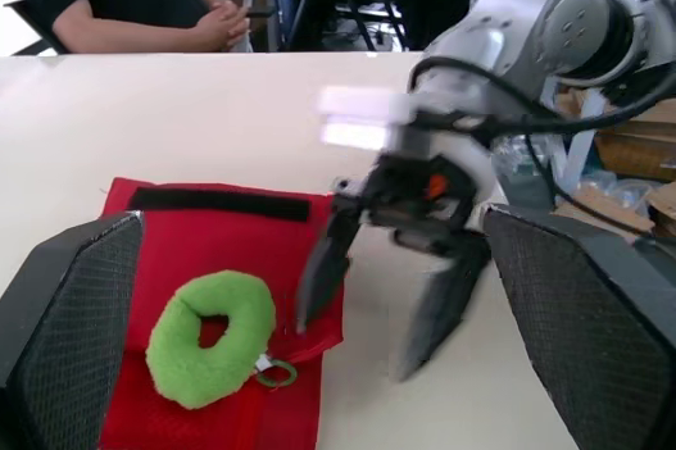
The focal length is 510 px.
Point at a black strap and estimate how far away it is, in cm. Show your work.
Pixel: (286, 208)
Endpoints: (132, 197), (310, 209)
Span in the image = √((310 - 132)² + (209 - 197)²) = 178 px
Real span ≈ 13.7 cm
Depth = focal length × real span / span in the image = 510 × 13.7 / 178 = 39.3 cm
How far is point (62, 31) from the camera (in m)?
0.950
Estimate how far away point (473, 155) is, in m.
0.258
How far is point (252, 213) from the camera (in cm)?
35.8
